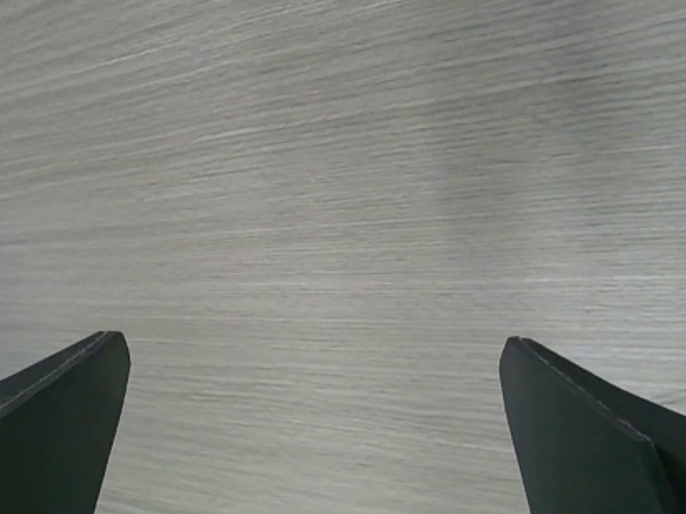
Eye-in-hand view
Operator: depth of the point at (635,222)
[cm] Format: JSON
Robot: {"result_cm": 26.6}
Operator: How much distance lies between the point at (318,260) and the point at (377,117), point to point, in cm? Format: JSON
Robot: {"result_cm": 8.0}
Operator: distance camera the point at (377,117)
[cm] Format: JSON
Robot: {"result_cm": 30.4}
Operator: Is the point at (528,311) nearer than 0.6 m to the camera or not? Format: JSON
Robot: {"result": true}
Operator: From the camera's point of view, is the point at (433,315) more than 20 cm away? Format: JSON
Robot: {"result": true}
